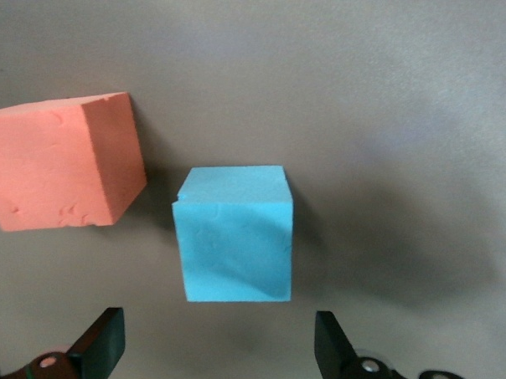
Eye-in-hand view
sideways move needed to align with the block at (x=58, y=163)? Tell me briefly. Close to 7.5 cm to the left.
